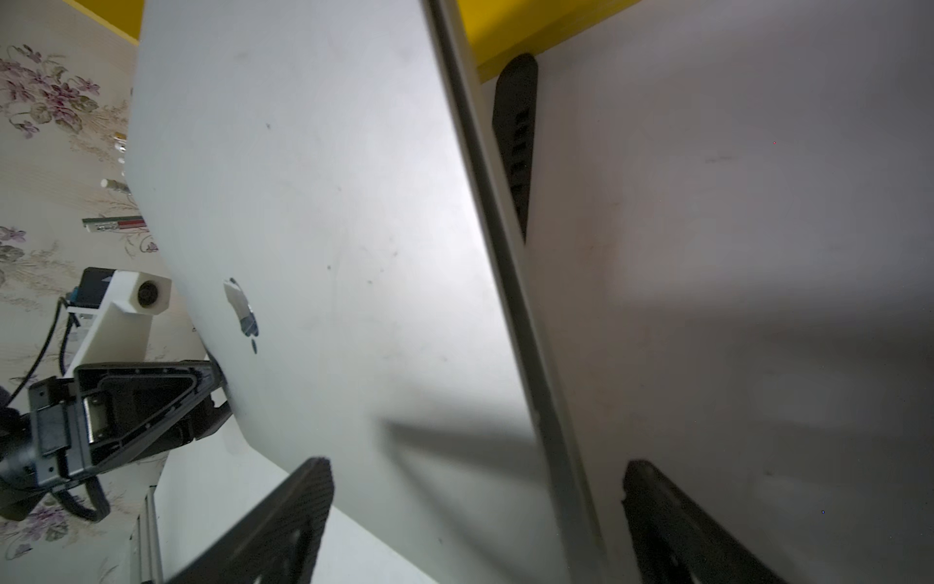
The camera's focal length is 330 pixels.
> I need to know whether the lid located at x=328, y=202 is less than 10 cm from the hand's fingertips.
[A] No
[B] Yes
B
